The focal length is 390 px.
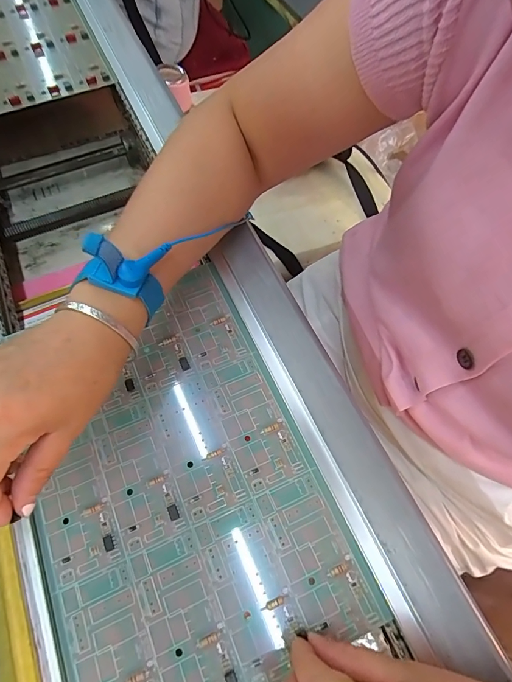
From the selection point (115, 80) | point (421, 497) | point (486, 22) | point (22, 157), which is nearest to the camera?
point (486, 22)

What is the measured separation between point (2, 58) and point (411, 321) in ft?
1.88

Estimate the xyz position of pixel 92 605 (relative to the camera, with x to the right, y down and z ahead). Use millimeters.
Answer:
(-101, 163, 233)

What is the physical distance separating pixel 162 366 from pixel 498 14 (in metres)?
0.28

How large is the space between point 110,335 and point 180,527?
0.445 feet

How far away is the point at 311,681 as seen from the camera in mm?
195

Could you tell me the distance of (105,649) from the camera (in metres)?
0.23

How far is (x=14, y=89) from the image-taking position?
16.64 inches

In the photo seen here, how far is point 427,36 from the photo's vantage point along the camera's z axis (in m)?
0.21

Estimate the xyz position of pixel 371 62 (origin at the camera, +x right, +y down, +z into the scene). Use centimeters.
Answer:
(6.7, -16.4, 23.0)

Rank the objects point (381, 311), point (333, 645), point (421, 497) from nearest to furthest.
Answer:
point (333, 645), point (381, 311), point (421, 497)

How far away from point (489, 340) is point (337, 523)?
0.513 ft

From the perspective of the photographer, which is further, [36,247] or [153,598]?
[36,247]

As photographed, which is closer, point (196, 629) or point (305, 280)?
point (196, 629)

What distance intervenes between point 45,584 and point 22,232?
37.1 cm

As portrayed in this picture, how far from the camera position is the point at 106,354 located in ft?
0.71

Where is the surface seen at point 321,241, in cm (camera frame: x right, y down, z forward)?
(10.4, -16.1, 62.9)

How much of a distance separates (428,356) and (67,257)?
410 millimetres

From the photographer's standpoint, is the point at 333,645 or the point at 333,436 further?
the point at 333,436

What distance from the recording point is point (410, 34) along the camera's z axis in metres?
0.21

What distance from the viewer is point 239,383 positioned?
299mm

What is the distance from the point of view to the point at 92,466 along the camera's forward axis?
266 mm

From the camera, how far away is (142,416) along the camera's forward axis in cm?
28.3
